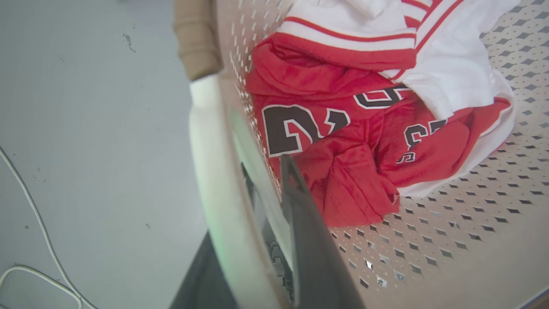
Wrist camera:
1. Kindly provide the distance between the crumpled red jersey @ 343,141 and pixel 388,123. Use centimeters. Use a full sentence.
In the real scene, the crumpled red jersey @ 343,141 and pixel 388,123 are separated by 5 centimeters, point to point.
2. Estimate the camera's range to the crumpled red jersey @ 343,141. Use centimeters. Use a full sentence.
From the lens, the crumpled red jersey @ 343,141 is about 23 centimeters away.
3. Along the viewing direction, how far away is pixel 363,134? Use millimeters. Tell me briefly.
Along the camera's viewing axis, pixel 363,134 is 230 millimeters out.
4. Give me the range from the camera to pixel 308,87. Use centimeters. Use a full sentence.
In this image, the depth of pixel 308,87 is roughly 17 centimeters.
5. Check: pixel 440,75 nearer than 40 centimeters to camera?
Yes.
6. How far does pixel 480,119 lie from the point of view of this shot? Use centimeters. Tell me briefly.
The z-distance from the camera to pixel 480,119 is 22 centimeters.
